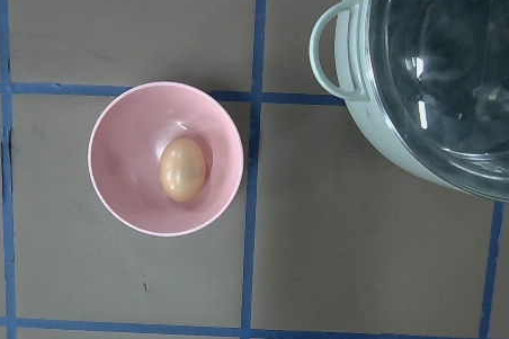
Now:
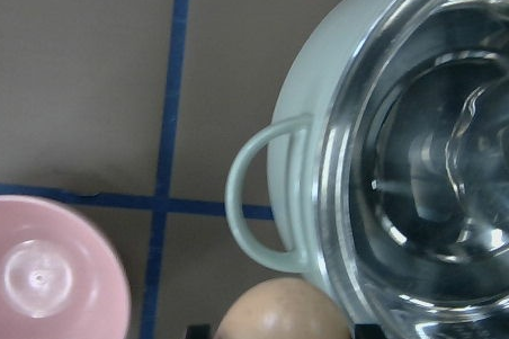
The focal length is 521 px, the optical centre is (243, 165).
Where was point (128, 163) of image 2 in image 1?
[232, 68]
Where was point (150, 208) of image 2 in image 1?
[249, 100]
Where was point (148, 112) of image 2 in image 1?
[244, 30]
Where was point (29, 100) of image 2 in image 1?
[164, 28]
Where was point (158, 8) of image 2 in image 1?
out of view
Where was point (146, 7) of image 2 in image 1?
out of view
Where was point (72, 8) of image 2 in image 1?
out of view
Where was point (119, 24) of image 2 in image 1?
out of view
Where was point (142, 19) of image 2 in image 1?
out of view
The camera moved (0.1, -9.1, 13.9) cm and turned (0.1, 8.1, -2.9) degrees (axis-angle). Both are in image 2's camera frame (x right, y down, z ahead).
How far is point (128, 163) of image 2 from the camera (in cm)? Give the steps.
Match in image 1: (232, 68)
Lens distortion: small
Corrected for the turn = (232, 68) rotated by (-0.1, -8.1, 2.9) degrees = (163, 65)
Shift in y = 65 - 163 = -98 px
Pixels from centre = 65 - 165 = -100 px
Depth = (focal length * move down - pixels from centre * move ahead) / shift = (521 * (-9.1) - (-100) * 13.9) / (-98) = (-4741.1 - (-1390)) / (-98) = -3351.1 / (-98) = 34.2 cm
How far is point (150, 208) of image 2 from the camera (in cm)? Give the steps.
Match in image 1: (249, 100)
Lens distortion: small
Corrected for the turn = (249, 100) rotated by (-0.1, -8.1, 2.9) degrees = (178, 99)
Shift in y = 99 - 208 = -109 px
Pixels from centre = 99 - 165 = -66 px
Depth = (focal length * move down - pixels from centre * move ahead) / shift = (521 * (-9.1) - (-66) * 13.9) / (-109) = (-4741.1 - (-917.4)) / (-109) = -3823.7 / (-109) = 35.1 cm
